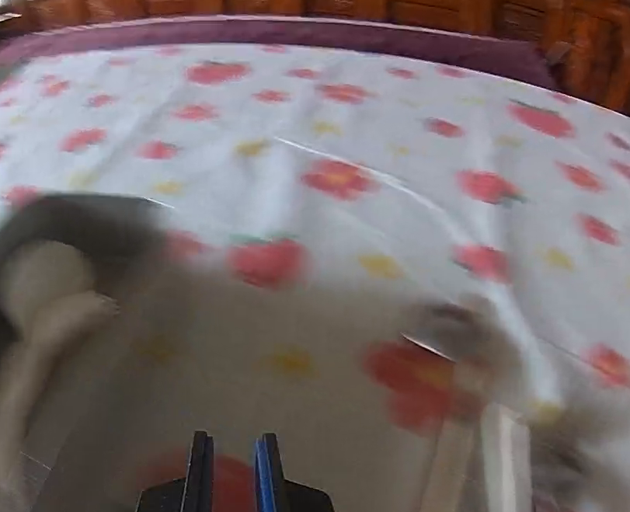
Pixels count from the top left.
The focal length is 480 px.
Question: Say which is more distant from the camera: the spot at x=29, y=503 or the spot at x=565, y=415. Use a full sentence.
Answer: Between the spot at x=29, y=503 and the spot at x=565, y=415, the object deeper in the scene is the spot at x=565, y=415.

Question: Say which is more distant from the camera: the spot at x=304, y=450 or the spot at x=456, y=350. Use a full sentence.
Answer: Between the spot at x=304, y=450 and the spot at x=456, y=350, the object deeper in the scene is the spot at x=456, y=350.

Question: Say which is more distant from the camera: the spot at x=315, y=74 or the spot at x=133, y=391. Use a full sentence.
Answer: Between the spot at x=315, y=74 and the spot at x=133, y=391, the object deeper in the scene is the spot at x=315, y=74.

